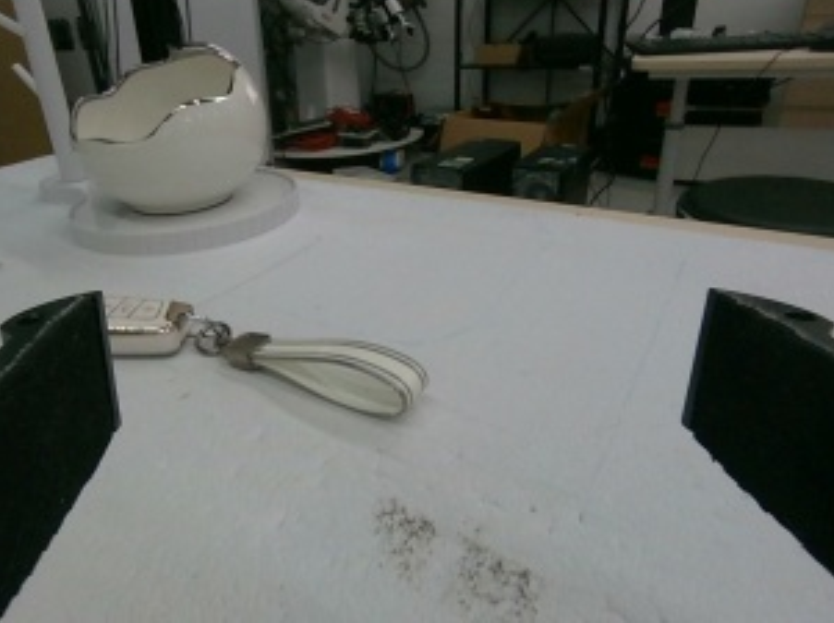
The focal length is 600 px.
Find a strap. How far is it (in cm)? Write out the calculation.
Pixel: (361, 383)
Edge pixels: (316, 393), (333, 340)
Size in pixels = √((333 - 316)² + (393 - 340)²) = 56 px
True size ≈ 2.2 cm
Depth = focal length × true size / size in pixels = 600 × 2.2 / 56 = 23.6 cm
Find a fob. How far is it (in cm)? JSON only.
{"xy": [145, 322], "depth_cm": 26.9}
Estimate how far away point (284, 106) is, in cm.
320.8
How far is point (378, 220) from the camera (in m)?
0.42
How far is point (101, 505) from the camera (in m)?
0.19
